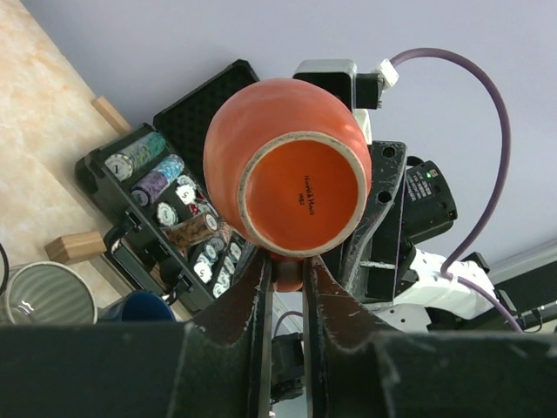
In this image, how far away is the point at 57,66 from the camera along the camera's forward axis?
0.630 metres

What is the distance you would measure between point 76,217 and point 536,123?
2.663 feet

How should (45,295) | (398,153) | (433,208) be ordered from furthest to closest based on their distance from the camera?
(45,295) → (433,208) → (398,153)

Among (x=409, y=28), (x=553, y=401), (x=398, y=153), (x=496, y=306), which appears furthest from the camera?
(x=409, y=28)

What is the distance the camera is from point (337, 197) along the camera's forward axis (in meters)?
0.113

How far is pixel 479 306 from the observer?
0.473m

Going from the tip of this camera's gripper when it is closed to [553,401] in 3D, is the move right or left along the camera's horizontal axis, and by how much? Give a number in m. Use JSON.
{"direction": "right", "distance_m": 0.018}

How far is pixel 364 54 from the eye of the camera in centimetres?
67.9

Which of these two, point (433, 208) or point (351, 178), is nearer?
point (351, 178)

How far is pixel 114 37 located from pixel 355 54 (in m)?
0.445

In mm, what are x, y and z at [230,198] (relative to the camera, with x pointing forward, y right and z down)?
(113, -14, -3)

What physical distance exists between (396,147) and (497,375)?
0.219m

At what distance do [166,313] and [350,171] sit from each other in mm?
404

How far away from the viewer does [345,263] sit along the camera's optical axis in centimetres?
20.0

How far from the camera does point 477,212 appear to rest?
0.792m

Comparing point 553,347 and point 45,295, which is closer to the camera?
point 553,347

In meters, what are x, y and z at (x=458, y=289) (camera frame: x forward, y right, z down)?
(0.435, 0.212, 0.095)

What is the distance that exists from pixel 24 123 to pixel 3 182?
0.113 m

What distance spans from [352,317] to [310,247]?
1.43 inches

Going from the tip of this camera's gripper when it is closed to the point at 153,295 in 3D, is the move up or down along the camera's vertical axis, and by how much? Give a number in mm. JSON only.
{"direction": "down", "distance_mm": 82}

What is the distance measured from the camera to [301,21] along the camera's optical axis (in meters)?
0.663

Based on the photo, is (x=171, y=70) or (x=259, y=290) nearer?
(x=259, y=290)

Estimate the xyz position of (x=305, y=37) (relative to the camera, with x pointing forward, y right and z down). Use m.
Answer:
(0.675, 0.050, -0.309)

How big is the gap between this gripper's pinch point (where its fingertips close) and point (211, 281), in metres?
0.505

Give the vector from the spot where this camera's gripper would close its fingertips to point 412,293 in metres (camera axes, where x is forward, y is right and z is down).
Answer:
(0.254, 0.142, 0.073)

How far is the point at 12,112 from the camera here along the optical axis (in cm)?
50.5

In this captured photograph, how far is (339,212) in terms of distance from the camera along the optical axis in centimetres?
11.3
